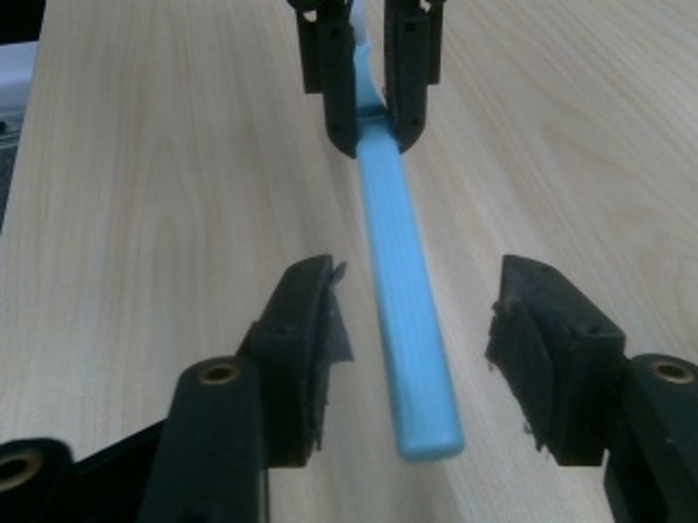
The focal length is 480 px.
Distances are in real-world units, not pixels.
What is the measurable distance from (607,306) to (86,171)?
225 mm

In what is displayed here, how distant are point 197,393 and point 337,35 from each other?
0.099 meters

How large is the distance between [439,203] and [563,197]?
53 millimetres

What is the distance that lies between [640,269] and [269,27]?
23.4cm

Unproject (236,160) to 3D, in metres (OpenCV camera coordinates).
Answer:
(-0.051, -0.046, 0.218)

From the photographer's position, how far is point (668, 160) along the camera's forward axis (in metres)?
0.204

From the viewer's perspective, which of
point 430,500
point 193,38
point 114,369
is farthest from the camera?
point 193,38

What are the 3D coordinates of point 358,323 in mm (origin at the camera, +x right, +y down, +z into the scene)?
(4, 22, 169)

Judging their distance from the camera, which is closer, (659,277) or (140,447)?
(140,447)

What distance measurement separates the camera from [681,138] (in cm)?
21.1

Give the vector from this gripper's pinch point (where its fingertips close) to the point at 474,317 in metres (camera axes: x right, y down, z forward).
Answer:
(0.030, 0.013, 0.056)

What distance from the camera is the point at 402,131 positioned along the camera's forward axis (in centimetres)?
14.1

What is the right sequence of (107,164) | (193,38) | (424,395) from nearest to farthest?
(424,395) → (107,164) → (193,38)

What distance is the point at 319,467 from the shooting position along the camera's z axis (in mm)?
143

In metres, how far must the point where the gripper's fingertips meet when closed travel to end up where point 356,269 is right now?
0.071

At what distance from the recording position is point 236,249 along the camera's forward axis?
7.50 inches

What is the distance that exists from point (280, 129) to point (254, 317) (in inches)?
3.92

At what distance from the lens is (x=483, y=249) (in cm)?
18.4

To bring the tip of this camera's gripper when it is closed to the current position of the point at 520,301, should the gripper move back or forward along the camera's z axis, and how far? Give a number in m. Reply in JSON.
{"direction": "back", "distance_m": 0.026}

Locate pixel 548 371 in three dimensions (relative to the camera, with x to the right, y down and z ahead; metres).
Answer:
(0.032, 0.018, 0.074)

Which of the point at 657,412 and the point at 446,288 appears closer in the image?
the point at 657,412

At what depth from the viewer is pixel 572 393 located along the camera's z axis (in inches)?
2.77

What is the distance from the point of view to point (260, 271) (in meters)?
0.184

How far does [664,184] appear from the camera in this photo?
0.196m

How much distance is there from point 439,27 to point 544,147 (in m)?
0.105

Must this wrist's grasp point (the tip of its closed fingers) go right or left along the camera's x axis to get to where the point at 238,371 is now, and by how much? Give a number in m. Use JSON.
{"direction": "left", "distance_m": 0.031}

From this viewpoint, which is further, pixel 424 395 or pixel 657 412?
pixel 424 395
